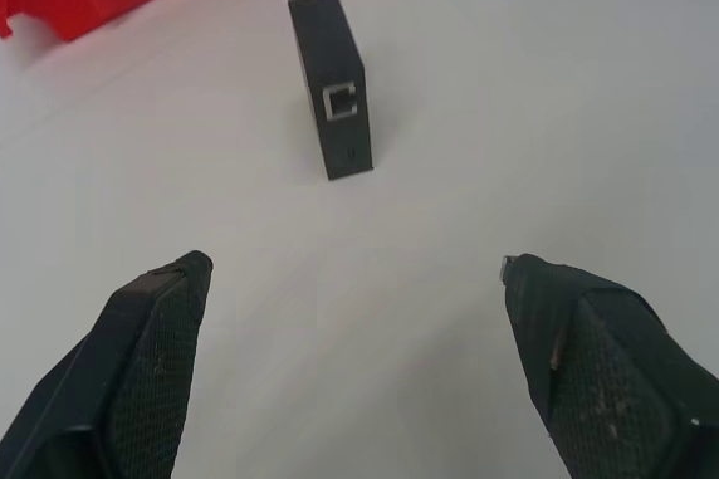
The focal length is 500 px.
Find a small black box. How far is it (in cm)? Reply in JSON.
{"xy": [334, 83], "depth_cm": 16.3}
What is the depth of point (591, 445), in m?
0.069
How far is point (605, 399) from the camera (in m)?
0.065
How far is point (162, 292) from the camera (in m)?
0.078
